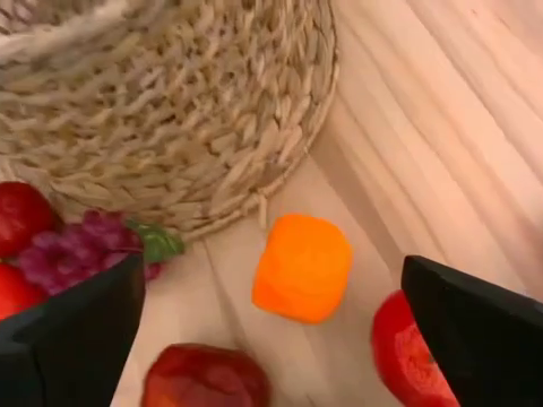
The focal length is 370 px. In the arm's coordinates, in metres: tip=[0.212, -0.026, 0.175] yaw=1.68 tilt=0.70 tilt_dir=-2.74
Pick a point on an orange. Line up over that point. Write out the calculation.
Orange: at (304, 266)
Going straight down, the gripper lands at: (309, 294)
Gap right in the picture ≈ -0.002 m
Gap up in the picture ≈ 0.017 m
Picture right, in the arm's axes = (cos(yaw), sin(yaw)) = (cos(1.68), sin(1.68)) = (-0.109, 0.994)
Picture up, in the arm's axes = (-sin(yaw), cos(yaw)) = (-0.994, -0.109)
Move = gap right × picture right + gap up × picture up = -0.002 × (-0.109, 0.994) + 0.017 × (-0.994, -0.109) = (-0.017, -0.004) m
Goal = tip + move = (0.212, -0.026) + (-0.017, -0.004) = (0.195, -0.030) m
Length of the move = √((-0.017)² + (-0.004)²) = 0.017 m
Lined up before moving (within 0.02 m)? 0.017 < 0.02, so yes
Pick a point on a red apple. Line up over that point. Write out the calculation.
Red apple: at (10, 214)
Going straight down, the gripper lands at: (309, 294)
Gap right in the picture ≈ -0.233 m
Gap up in the picture ≈ 0.065 m
Picture right, in the arm's axes = (cos(yaw), sin(yaw)) = (cos(1.68), sin(1.68)) = (-0.109, 0.994)
Picture up, in the arm's axes = (-sin(yaw), cos(yaw)) = (-0.994, -0.109)
Move = gap right × picture right + gap up × picture up = -0.233 × (-0.109, 0.994) + 0.065 × (-0.994, -0.109) = (-0.039, -0.239) m
Goal = tip + move = (0.212, -0.026) + (-0.039, -0.239) = (0.173, -0.265) m
Length of the move = √((-0.039)² + (-0.239)²) = 0.242 m
Lined up before moving (within 0.02 m)? 0.242 ≥ 0.02, so no
